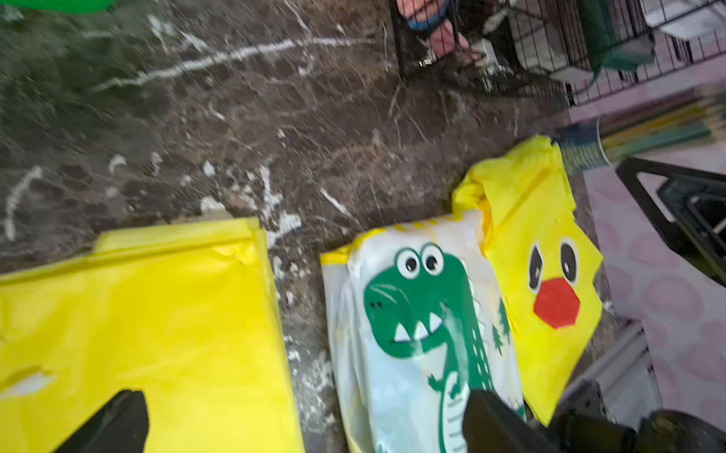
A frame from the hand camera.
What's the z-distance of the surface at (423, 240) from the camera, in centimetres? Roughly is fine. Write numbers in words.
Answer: Thirty-five centimetres
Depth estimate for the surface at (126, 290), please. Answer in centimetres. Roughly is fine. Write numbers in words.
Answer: Twenty-one centimetres
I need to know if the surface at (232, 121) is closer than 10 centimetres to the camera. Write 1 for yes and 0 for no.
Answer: 0
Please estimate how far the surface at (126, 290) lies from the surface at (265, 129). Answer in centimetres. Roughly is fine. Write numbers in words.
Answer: Sixteen centimetres
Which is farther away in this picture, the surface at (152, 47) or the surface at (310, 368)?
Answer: The surface at (310, 368)
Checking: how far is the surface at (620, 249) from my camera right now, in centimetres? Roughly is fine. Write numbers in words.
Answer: Seventy-four centimetres
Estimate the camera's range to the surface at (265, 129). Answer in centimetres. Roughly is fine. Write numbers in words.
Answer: Twenty-nine centimetres
